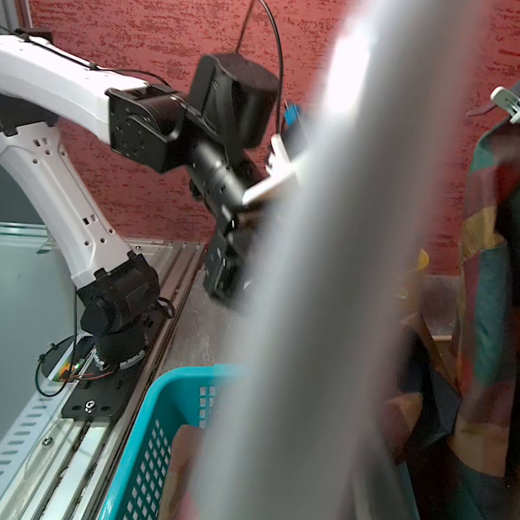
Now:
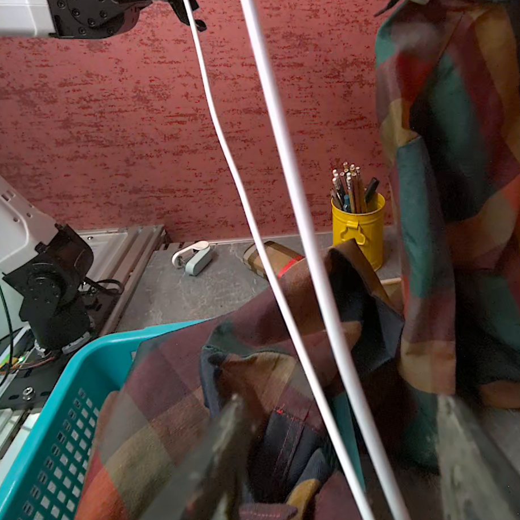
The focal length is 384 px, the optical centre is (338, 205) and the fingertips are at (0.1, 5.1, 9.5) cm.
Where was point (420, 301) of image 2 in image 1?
[483, 388]
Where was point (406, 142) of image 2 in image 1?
[495, 246]
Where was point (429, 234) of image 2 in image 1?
[501, 329]
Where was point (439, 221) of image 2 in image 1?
[511, 317]
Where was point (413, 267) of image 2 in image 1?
[481, 354]
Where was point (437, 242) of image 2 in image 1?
[507, 336]
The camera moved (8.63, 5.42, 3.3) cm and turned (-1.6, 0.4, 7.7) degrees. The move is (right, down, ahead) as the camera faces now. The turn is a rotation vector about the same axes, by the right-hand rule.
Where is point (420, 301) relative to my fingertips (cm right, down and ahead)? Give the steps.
Same point in image 1: (483, 388)
Lens distortion: small
With the camera's turn undone = (483, 388) rotated by (1.6, -0.4, -7.7) degrees = (500, 354)
Shift in x = 500 − 420 = 80 px
Pixels from centre = 500 − 338 = 162 px
Depth = (focal length × move right − pixels from centre × move ahead) / shift = (384 × 8.63 − 162 × 3.3) / 80 = (3313.92 − 534.6) / 80 = 2779.32 / 80 = 34.7 cm
Right of the camera ≈ 7.4 cm
Down from the camera ≈ 8.1 cm
Offset = (right, down, depth) − fingertips = (7.4, 8.1, 34.7) − (0.1, 5.1, 9.5) = (7.3, 3.0, 25.2) cm
Is that point where the fingertips would close? no
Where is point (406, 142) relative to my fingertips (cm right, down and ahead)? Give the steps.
Same point in image 1: (495, 246)
Lens distortion: small
With the camera's turn undone = (495, 246) rotated by (1.6, -0.4, -7.7) degrees = (495, 214)
Shift in x = 495 − 406 = 89 px
Pixels from centre = 495 − 338 = 157 px
Depth = (focal length × move right − pixels from centre × move ahead) / shift = (384 × 8.63 − 157 × 3.3) / 89 = (3313.92 − 518.1) / 89 = 2795.82 / 89 = 31.4 cm
Right of the camera ≈ 5.6 cm
Down from the camera ≈ -4.8 cm
Offset = (right, down, depth) − fingertips = (5.6, -4.8, 31.4) − (0.1, 5.1, 9.5) = (5.5, -9.9, 21.9) cm
Is that point where the fingertips would close? no
